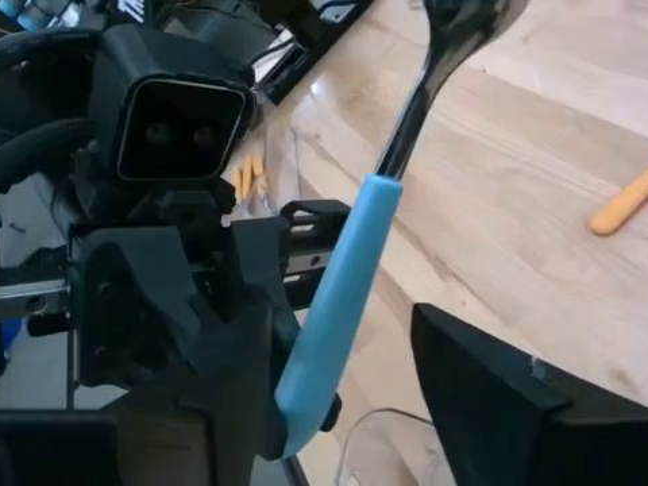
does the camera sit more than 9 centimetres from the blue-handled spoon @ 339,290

yes

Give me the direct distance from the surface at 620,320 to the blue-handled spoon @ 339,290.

30.4 centimetres

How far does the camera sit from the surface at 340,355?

11.4 centimetres

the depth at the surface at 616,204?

35.9 centimetres

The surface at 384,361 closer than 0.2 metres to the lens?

no

